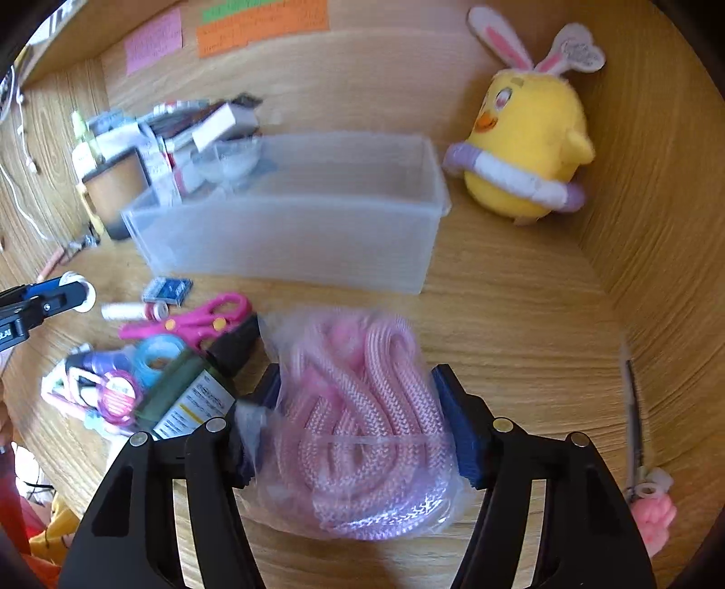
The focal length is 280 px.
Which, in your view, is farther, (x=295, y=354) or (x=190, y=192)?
(x=190, y=192)

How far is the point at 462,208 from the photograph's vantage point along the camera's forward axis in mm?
290

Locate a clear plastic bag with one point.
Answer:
(363, 435)

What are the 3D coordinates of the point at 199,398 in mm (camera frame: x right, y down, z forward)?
(-76, 47, 114)

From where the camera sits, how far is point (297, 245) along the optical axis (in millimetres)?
185

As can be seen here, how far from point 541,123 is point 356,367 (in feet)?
0.841

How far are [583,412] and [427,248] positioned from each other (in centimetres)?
15.6

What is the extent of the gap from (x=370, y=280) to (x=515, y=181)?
15.2 cm

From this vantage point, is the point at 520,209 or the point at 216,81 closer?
the point at 520,209

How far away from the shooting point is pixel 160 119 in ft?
0.779

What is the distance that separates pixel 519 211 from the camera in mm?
240

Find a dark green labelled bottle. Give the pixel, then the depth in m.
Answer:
[190, 394], 0.111 m

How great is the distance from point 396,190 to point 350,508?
0.972 feet

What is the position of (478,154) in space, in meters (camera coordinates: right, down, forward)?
(0.110, -0.132, 0.213)

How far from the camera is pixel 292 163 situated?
0.938 ft

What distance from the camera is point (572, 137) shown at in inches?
6.17

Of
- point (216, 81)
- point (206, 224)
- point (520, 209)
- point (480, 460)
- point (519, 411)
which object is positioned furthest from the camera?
point (216, 81)

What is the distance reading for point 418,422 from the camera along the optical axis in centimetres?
9.2

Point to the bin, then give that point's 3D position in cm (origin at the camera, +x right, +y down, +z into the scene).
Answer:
(295,227), at (-4.0, -4.7, 17.2)

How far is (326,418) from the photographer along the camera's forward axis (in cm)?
9.7
